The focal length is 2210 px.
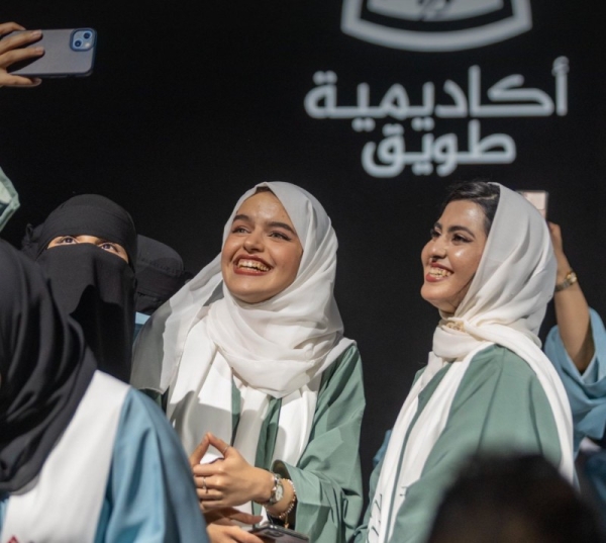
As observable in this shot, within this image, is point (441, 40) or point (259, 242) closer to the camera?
point (259, 242)

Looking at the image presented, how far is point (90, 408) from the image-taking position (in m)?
3.41

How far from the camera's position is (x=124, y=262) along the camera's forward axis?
535 centimetres

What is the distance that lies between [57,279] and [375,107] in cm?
210

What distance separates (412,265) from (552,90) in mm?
697

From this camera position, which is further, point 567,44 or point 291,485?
point 567,44

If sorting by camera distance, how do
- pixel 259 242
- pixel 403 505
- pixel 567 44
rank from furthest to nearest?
pixel 567 44, pixel 259 242, pixel 403 505

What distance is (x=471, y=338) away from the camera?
501 centimetres

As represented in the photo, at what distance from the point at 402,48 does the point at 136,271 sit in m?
1.22

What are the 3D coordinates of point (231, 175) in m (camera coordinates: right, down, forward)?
(-0.23, -0.31, 7.07)

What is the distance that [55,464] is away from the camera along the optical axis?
3.39 meters

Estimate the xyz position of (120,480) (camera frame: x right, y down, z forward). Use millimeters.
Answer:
(-277, 318, 3357)

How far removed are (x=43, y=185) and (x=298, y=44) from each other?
95 centimetres

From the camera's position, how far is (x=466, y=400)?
4691mm

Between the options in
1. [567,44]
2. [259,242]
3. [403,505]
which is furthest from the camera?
[567,44]

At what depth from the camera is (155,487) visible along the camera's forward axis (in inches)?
131

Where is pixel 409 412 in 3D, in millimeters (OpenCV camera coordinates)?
(252, 332, 5227)

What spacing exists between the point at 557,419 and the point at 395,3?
9.09 feet

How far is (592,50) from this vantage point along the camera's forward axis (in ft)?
22.4

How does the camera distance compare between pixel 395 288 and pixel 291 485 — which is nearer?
pixel 291 485

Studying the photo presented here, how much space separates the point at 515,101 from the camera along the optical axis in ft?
22.5

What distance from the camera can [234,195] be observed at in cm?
706

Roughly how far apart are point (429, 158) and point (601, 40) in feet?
2.11
